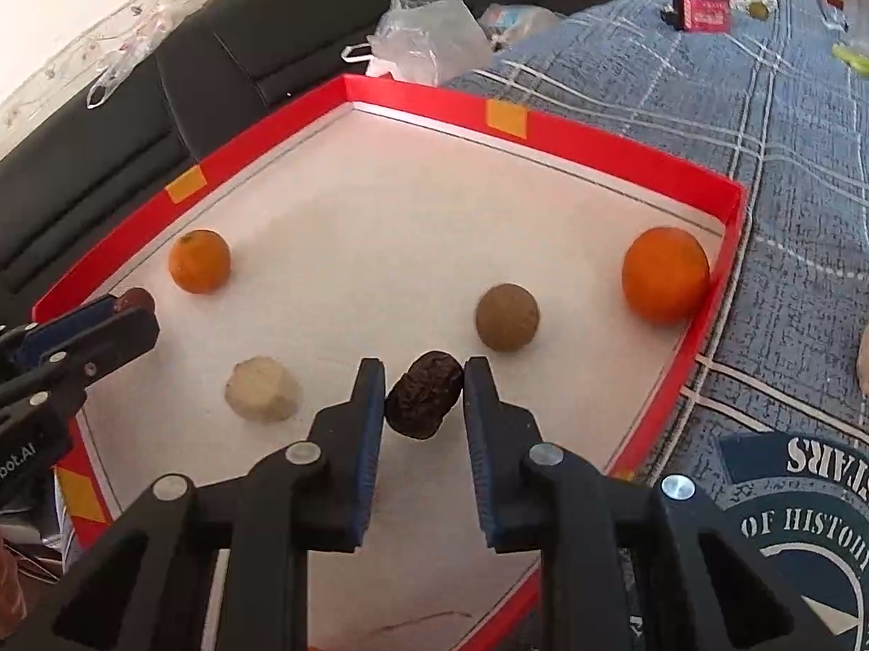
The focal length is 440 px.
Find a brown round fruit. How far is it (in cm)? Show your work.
Position in the image: (508, 317)
Opposite edges: (505, 282), (509, 352)
Size in pixels = √((509 − 505)² + (352 − 282)²) = 70 px
True size ≈ 2.2 cm
Depth = focal length × true size ÷ size in pixels = 440 × 2.2 ÷ 70 = 13.8 cm
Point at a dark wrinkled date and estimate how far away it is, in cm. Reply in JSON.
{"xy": [422, 395], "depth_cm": 11.4}
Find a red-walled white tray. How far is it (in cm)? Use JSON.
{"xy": [568, 125], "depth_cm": 18.5}
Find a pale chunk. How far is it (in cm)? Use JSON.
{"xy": [262, 389], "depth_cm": 13.5}
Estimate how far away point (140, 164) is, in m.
0.799
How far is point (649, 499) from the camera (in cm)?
6.6
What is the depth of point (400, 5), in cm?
70.7
